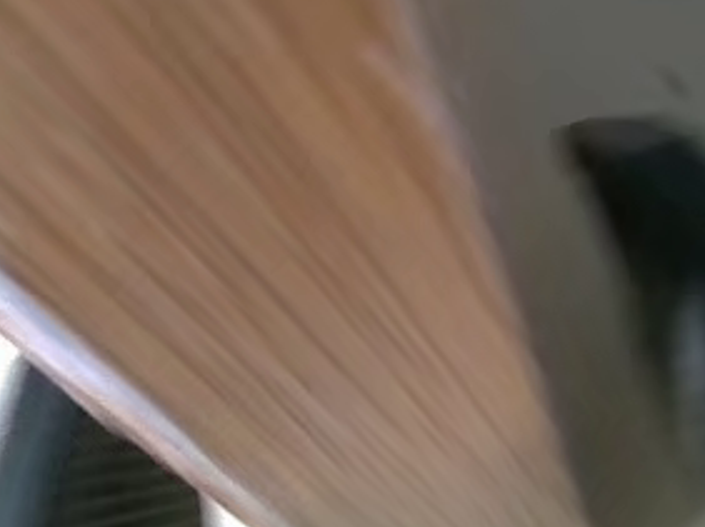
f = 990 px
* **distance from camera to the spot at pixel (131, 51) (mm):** 61
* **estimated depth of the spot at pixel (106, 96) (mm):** 63
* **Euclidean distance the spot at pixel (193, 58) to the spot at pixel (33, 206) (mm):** 16
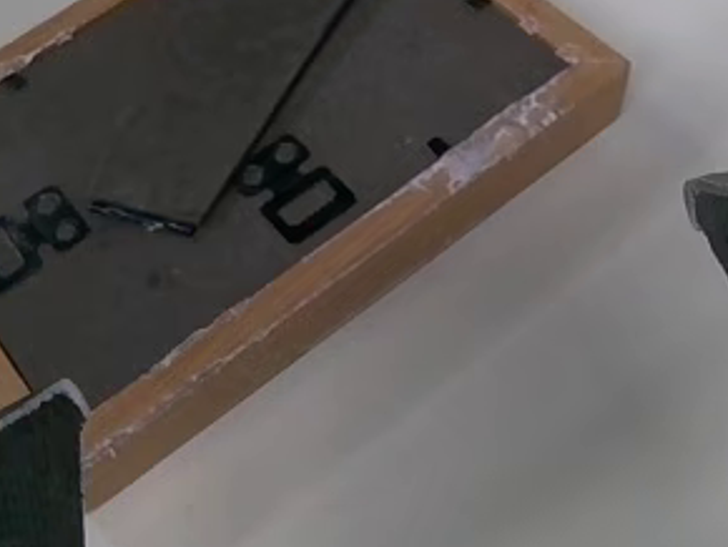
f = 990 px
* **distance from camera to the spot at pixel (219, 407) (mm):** 211
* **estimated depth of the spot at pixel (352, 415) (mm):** 211
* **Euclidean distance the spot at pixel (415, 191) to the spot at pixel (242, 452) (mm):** 67
